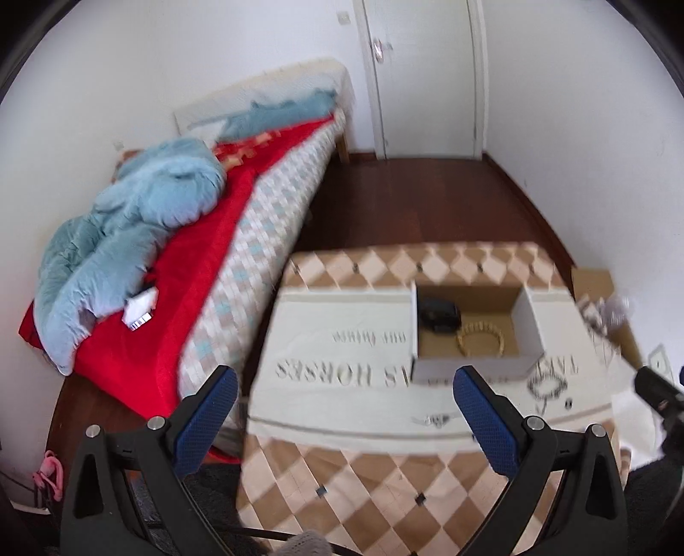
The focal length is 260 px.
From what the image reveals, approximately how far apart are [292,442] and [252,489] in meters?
0.091

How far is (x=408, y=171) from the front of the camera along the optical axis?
177.5cm

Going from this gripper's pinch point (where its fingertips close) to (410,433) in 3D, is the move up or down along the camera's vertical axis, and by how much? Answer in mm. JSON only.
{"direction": "down", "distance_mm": 145}

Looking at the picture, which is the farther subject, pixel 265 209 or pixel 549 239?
pixel 549 239

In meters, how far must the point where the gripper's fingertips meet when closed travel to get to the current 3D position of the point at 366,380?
0.238

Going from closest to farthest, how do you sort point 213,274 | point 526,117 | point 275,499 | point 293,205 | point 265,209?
point 275,499 < point 213,274 < point 265,209 < point 293,205 < point 526,117

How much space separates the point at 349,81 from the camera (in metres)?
1.518

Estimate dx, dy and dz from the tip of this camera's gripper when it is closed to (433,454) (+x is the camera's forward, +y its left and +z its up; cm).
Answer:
(13.3, -10.9, -16.6)

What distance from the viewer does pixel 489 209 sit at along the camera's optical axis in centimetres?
133.9

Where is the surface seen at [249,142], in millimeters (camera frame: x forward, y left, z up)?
(1354, 581, 907)

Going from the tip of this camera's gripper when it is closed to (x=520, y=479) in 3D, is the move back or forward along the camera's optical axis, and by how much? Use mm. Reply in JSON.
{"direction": "back", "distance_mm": 89}

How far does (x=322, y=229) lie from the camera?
4.578 ft

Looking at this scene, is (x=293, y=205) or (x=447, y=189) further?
(x=447, y=189)

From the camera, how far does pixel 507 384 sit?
30.1cm

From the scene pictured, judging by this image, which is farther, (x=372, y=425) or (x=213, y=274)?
(x=213, y=274)

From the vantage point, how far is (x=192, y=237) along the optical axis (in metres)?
0.598

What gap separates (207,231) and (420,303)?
21.27 inches

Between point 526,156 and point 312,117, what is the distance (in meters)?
1.370

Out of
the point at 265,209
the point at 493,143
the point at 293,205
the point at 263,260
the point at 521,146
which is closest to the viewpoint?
the point at 263,260

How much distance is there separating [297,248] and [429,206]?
785mm

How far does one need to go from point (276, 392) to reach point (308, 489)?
0.148 meters

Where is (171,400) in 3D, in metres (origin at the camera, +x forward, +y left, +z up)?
(0.344, 0.292, -0.186)

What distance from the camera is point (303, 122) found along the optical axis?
55.21 inches

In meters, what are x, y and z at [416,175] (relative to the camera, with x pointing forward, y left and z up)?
(1.713, -0.520, 0.826)

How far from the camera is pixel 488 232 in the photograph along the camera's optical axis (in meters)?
1.203

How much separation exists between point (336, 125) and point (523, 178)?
4.009ft

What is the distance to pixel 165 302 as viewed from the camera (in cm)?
43.5
